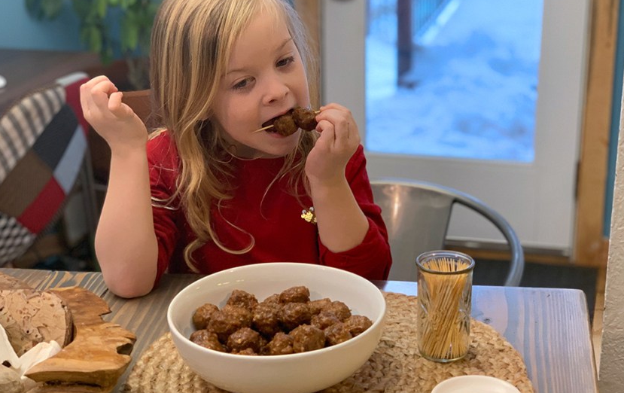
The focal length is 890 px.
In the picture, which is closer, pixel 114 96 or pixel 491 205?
pixel 114 96

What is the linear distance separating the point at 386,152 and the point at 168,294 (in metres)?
2.07

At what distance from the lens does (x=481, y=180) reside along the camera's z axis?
124 inches

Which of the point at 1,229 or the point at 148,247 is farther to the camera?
the point at 1,229

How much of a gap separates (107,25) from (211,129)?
1.92 metres

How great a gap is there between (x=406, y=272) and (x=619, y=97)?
1458 millimetres

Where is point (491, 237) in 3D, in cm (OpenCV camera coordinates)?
(65, 15, 322)

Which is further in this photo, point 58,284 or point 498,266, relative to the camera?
point 498,266

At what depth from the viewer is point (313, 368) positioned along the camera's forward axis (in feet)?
3.01

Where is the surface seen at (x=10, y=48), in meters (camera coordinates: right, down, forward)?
(-1.10, -0.54, 3.23)

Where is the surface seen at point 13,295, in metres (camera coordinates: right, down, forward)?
(-0.35, 0.12, 1.05)

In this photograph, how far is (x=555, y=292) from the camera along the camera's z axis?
3.97 feet

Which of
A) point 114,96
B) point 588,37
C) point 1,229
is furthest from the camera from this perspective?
point 588,37

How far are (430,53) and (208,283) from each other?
2164 millimetres

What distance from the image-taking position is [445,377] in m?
1.00

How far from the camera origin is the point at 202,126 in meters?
1.48

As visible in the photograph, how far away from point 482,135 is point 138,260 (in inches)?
82.8

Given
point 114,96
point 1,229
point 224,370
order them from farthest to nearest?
point 1,229, point 114,96, point 224,370

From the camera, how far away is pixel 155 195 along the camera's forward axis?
1.44 metres

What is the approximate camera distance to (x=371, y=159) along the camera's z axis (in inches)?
128

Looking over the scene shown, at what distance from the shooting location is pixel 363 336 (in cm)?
94

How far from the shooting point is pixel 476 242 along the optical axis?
3246mm

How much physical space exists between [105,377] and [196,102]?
23.0 inches
